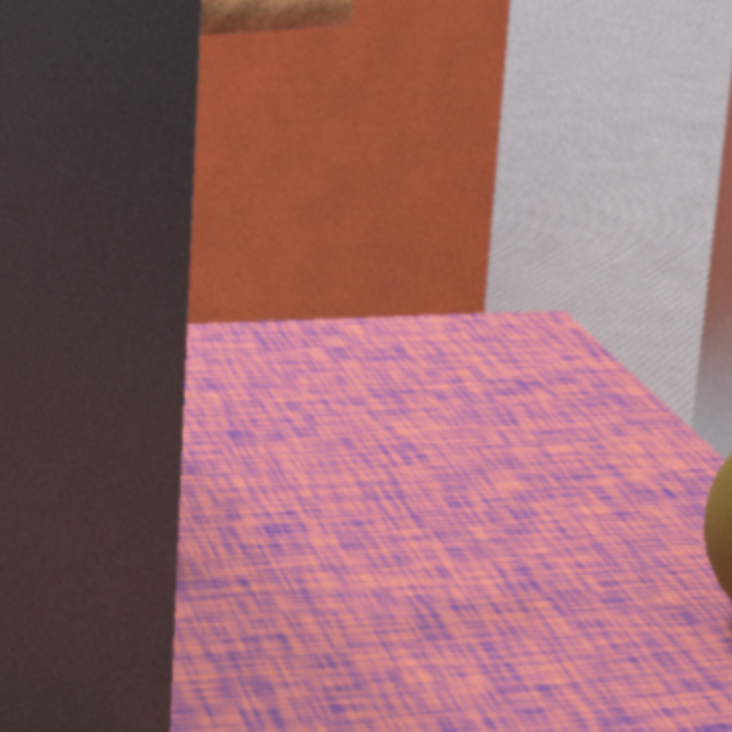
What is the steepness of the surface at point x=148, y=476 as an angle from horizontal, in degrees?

90

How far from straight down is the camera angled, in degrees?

69

